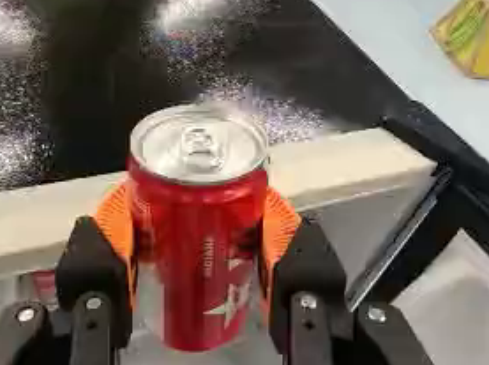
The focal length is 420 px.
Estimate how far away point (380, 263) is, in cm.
44.0
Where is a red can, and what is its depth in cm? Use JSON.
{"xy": [200, 244], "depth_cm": 17.0}
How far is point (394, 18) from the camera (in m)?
2.29
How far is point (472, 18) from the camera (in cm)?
194.4
